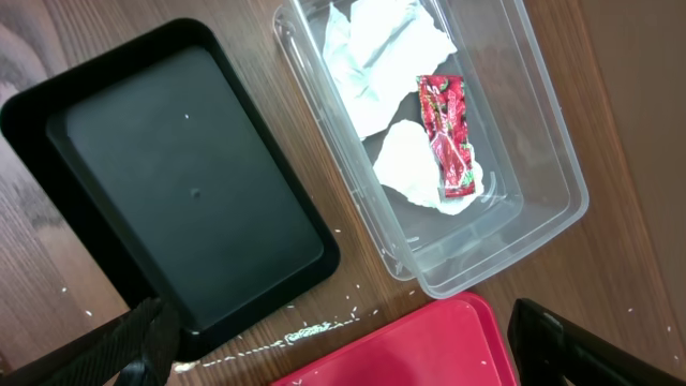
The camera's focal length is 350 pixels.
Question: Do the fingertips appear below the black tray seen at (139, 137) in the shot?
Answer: yes

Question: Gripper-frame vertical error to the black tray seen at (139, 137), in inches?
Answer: down by 1.0

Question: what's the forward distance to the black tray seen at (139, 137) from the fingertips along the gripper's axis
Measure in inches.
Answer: 9.8

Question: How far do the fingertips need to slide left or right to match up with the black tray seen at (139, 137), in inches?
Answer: left by 7.7

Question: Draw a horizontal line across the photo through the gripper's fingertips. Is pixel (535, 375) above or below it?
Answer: below

